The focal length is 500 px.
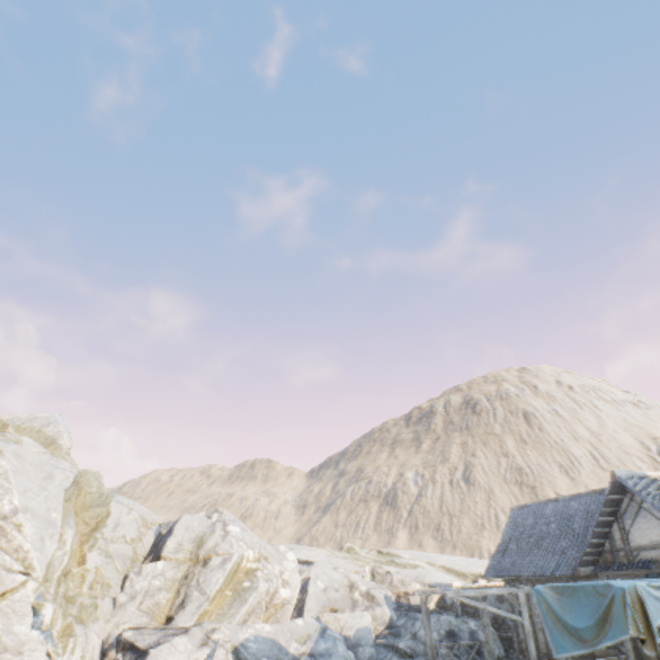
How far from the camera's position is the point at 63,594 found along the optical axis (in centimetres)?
1795

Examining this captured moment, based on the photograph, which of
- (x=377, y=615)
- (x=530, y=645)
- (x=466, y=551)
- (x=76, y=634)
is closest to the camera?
(x=76, y=634)

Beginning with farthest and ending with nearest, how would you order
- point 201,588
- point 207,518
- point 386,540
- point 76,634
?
1. point 386,540
2. point 207,518
3. point 201,588
4. point 76,634

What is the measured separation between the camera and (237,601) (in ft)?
65.5

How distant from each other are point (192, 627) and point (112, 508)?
8565mm

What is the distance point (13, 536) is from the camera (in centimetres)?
1766

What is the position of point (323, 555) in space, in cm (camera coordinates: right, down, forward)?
(-55, 1710, 3602)

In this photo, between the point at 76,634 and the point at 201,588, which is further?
the point at 201,588

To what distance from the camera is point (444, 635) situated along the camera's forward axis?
22.3 meters

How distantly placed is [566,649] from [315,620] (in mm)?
10085

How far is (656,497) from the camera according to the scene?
16.0 meters

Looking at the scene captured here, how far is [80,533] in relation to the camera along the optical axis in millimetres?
21569

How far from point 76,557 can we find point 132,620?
382cm

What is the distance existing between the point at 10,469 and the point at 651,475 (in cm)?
2451

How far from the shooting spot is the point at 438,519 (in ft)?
252

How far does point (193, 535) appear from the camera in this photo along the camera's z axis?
23.5 m

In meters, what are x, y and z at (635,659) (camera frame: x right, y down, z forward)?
(9.70, 10.62, 15.59)

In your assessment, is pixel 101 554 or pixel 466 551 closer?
pixel 101 554

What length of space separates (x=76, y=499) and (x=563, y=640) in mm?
21056

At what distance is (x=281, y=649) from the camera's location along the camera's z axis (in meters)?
17.8

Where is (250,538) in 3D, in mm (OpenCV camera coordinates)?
(-4138, 10846, 24605)

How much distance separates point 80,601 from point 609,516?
19.8 m

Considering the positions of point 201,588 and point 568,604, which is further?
point 201,588
